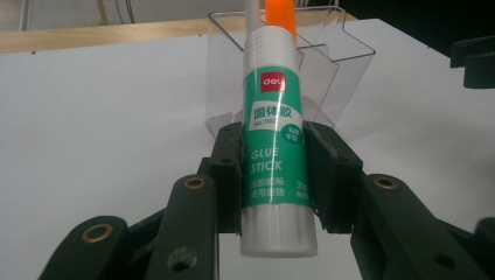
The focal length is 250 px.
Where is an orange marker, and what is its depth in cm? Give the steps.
Pixel: (280, 13)
Edges: (266, 20), (294, 20)
Size in the image = 294 − 266 = 28 px
Actual size ≈ 2.2 cm
Distance from the camera = focal length × actual size ÷ size in the image = 250 × 2.2 ÷ 28 = 19.6 cm
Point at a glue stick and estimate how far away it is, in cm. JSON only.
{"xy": [279, 236], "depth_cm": 7.1}
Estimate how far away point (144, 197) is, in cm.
18.4
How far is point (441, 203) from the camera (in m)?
0.218
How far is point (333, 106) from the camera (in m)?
0.233
